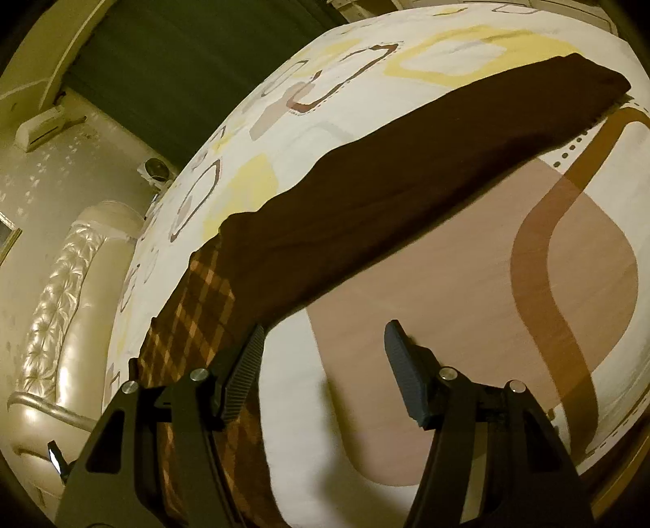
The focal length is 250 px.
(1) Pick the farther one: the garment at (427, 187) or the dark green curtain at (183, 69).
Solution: The dark green curtain.
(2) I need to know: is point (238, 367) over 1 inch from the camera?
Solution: Yes.
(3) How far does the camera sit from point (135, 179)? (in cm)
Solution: Approximately 197.8 centimetres.
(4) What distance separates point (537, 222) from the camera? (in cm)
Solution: Approximately 9.7 centimetres.
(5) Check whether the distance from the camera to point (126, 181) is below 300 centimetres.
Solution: Yes.
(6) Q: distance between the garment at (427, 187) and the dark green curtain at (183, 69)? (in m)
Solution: Approximately 2.914 metres.
